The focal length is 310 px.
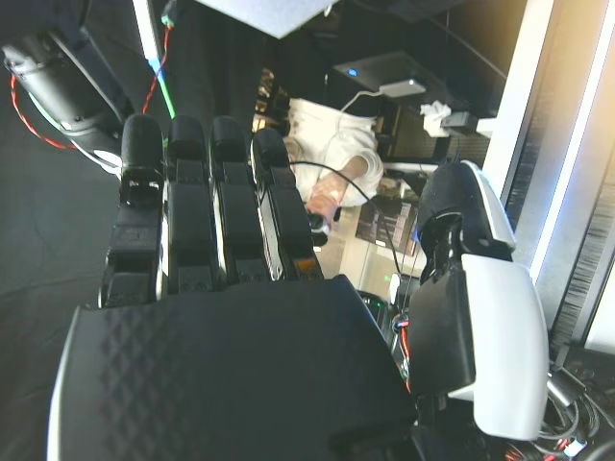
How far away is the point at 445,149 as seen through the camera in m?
1.375

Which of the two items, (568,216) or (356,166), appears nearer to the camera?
(568,216)

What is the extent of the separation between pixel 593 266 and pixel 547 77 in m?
0.237

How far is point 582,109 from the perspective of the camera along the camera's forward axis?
335 millimetres

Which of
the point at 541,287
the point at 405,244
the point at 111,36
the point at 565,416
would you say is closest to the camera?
the point at 565,416

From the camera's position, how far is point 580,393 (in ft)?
0.808

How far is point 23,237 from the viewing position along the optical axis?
0.596 m

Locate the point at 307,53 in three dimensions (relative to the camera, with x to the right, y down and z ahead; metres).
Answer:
(-0.013, -0.680, 1.050)

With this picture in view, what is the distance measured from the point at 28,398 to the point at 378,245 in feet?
6.054

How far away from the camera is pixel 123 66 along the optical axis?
61.0cm

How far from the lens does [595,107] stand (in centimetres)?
32.5

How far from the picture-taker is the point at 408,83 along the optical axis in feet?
2.696

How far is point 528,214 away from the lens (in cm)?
38.0

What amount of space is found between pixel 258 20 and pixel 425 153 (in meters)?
1.265

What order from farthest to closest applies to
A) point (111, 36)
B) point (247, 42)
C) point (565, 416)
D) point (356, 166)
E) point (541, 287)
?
1. point (356, 166)
2. point (247, 42)
3. point (111, 36)
4. point (541, 287)
5. point (565, 416)

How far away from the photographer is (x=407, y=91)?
874mm

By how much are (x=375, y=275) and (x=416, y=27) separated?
1601 mm

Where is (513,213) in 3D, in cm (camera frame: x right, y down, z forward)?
(26.5, -4.7, 39.5)

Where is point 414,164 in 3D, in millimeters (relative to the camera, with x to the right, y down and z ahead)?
(499, -407, 1476)

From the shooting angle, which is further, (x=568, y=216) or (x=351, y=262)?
(x=351, y=262)

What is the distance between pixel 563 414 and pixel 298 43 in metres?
1.173

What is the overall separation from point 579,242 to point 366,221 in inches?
72.03

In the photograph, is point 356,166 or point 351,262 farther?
point 351,262
